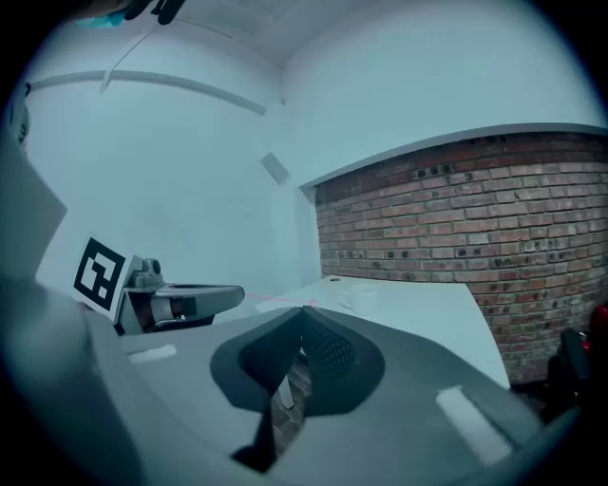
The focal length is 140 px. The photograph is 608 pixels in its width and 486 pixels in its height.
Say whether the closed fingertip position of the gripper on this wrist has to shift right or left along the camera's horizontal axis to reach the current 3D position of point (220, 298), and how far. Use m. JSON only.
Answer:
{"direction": "left", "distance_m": 0.094}

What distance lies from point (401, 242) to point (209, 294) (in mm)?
831

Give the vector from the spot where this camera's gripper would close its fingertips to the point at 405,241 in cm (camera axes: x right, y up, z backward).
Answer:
(54.0, 5.0, -56.1)

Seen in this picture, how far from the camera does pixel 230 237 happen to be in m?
0.808

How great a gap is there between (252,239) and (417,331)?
36.40 inches

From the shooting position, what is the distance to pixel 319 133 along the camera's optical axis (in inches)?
31.42

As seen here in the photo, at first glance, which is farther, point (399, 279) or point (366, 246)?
point (366, 246)

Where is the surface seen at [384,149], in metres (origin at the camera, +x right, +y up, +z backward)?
(0.390, 0.448, -0.576)

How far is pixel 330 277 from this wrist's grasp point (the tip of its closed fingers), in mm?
892

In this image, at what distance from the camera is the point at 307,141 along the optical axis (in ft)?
2.881

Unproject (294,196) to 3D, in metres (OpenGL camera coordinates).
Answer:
(-0.073, 0.309, -0.976)

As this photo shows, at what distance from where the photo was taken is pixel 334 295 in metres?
0.651

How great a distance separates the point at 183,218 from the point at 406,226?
119.2 centimetres

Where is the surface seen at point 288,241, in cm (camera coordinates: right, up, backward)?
(-11.5, -0.4, -101.8)

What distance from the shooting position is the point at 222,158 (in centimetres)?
78.5

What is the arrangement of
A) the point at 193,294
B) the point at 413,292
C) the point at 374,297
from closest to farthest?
the point at 193,294
the point at 374,297
the point at 413,292

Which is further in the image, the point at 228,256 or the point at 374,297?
the point at 228,256

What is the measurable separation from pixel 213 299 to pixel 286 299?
568 millimetres

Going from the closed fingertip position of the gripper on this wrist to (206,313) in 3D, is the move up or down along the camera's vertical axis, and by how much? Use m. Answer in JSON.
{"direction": "down", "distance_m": 0.030}

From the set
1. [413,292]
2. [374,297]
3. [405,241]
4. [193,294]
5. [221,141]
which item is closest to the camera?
[193,294]

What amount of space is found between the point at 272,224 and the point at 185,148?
2.489 feet

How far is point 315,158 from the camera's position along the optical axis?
0.855m

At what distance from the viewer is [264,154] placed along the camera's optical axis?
3.259 ft

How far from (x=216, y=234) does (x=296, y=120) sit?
102.6cm

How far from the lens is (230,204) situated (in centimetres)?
81.9

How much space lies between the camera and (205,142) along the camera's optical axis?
0.705 metres

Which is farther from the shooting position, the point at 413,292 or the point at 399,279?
the point at 399,279
